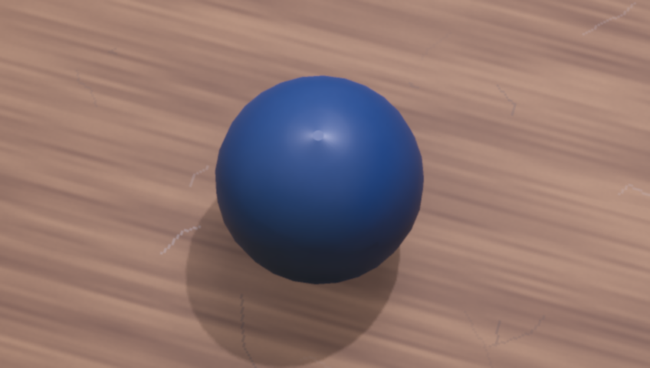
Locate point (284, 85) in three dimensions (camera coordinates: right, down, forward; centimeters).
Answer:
(-1.1, -2.6, 58.4)

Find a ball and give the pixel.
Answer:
[319, 179]

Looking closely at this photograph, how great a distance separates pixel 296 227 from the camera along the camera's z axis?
1.863 feet

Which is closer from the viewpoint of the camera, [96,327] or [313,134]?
[313,134]

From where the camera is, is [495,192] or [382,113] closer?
[382,113]

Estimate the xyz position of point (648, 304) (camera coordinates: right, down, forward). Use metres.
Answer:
(0.090, 0.034, 0.607)

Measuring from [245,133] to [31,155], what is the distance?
0.270 feet

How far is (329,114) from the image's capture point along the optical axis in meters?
0.570

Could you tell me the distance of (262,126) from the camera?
1.879ft

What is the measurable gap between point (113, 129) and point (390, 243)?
9.9 centimetres

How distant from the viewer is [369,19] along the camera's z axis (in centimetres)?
64.4

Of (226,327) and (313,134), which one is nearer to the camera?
(313,134)

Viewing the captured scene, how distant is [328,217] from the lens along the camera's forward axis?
1.857ft

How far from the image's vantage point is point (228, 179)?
578 millimetres

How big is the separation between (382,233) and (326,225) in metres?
0.017

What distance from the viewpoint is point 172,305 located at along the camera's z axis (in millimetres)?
609

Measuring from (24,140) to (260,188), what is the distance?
3.70 inches

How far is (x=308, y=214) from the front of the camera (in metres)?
0.566
